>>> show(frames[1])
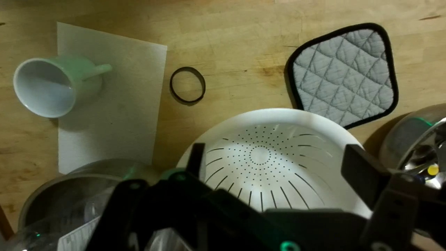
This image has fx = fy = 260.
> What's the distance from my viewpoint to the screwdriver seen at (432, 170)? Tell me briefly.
Roughly 42.8cm.
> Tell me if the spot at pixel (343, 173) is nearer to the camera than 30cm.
yes
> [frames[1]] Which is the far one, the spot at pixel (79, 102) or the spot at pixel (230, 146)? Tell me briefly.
The more distant is the spot at pixel (230, 146).
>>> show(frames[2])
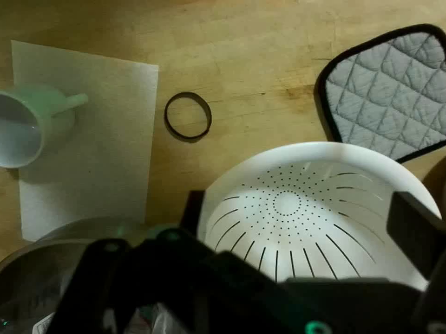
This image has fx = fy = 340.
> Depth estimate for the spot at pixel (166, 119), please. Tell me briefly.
Roughly 44.1cm from the viewpoint.
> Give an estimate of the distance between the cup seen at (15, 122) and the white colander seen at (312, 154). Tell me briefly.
33.7cm or so.
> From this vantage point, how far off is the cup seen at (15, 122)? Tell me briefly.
It's roughly 40.0cm from the lens.
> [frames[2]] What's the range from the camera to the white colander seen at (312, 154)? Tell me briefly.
Depth: 29.5cm.
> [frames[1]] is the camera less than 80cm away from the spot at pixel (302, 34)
yes
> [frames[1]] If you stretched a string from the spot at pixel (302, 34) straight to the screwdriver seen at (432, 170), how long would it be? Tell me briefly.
Close to 31.5cm.
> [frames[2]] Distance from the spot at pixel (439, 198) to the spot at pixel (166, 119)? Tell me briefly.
I'd say 39.3cm.
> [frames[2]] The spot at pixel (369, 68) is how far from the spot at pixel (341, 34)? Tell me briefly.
Approximately 5.2cm.
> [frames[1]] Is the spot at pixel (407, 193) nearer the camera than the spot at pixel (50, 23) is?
yes
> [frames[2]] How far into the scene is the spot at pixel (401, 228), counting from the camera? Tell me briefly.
It's about 14.5cm away.
